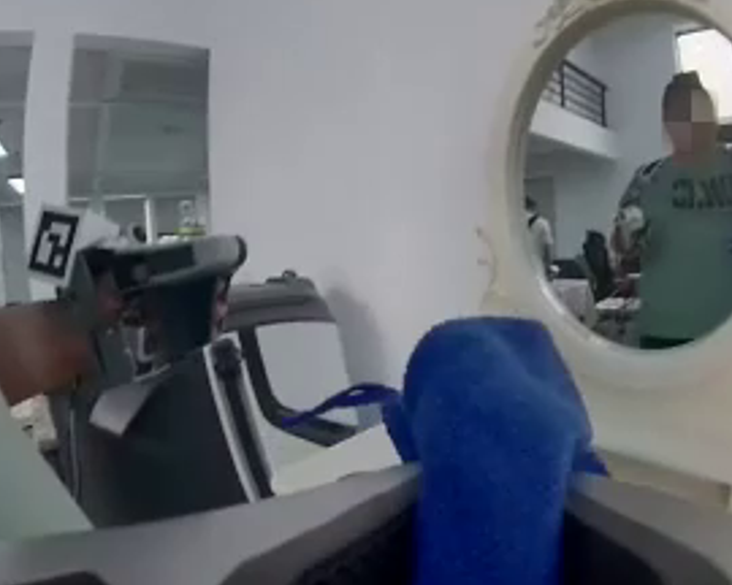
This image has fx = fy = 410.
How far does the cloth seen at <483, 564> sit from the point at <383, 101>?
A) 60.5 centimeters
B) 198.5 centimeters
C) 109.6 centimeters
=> C
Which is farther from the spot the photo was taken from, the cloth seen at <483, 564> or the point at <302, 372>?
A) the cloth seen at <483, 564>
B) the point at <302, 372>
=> B
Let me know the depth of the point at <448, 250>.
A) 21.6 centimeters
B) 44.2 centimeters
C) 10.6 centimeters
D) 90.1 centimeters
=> D
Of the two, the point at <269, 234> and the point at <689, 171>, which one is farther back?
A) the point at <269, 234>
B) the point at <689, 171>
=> A
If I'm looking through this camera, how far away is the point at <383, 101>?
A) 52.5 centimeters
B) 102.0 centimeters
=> B
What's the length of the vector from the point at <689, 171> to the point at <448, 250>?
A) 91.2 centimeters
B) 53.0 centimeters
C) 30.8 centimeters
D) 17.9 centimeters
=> B
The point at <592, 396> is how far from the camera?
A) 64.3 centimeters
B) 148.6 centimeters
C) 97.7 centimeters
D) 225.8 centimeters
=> A
